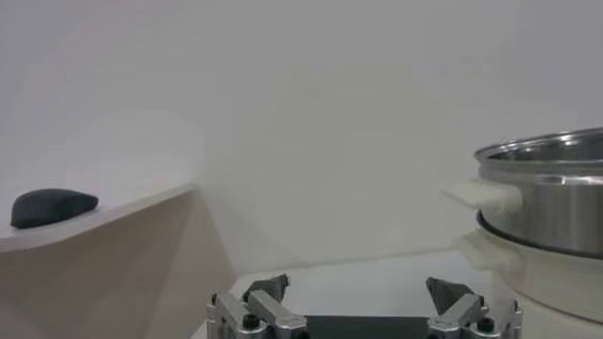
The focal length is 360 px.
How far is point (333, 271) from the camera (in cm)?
69.2
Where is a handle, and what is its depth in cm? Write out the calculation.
Pixel: (481, 194)
Edges: (451, 188), (521, 203)
Size in the image = √((521 − 451)² + (203 − 188)²) = 72 px
Real size ≈ 7.1 cm
Depth = focal length × real size / size in the image = 360 × 7.1 / 72 = 35.5 cm
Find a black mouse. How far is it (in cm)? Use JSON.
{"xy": [51, 205], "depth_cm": 44.9}
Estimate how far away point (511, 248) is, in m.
0.334
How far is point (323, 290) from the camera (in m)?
0.625
